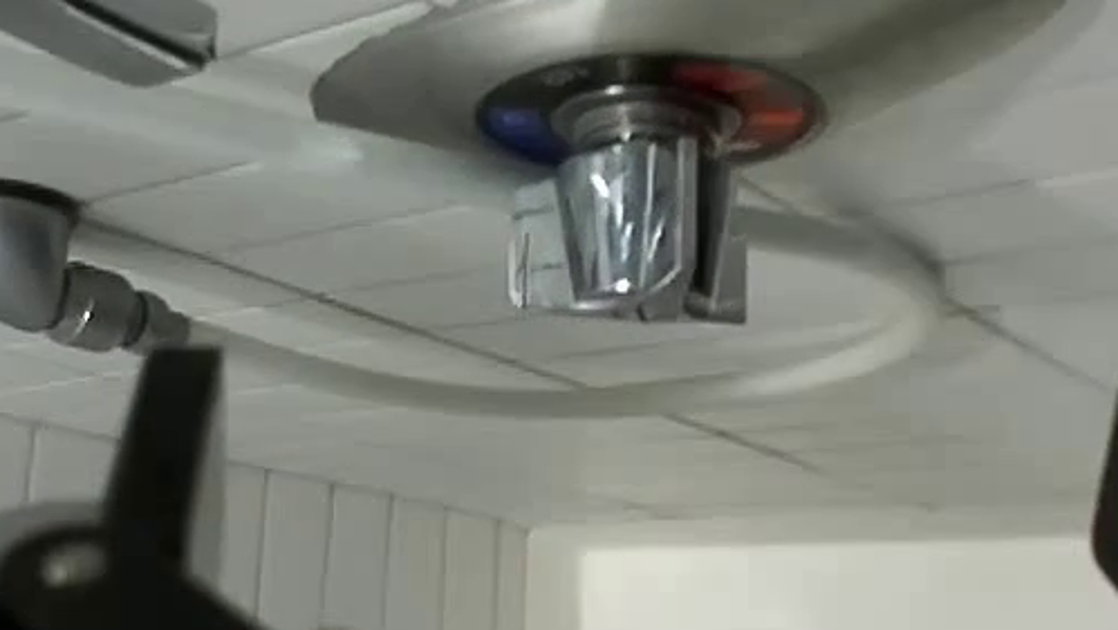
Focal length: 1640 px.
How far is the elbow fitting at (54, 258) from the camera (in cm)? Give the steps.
Real span ≈ 5.0 cm
Endpoints: (18, 331), (79, 209)
Span in the image = √((79 - 18)² + (331 - 209)²) = 136 px
Distance = focal length · real span / span in the image = 1640 · 5.0 / 136 = 60.3 cm
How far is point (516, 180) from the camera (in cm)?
49.7
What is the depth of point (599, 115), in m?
0.441
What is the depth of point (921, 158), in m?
0.520
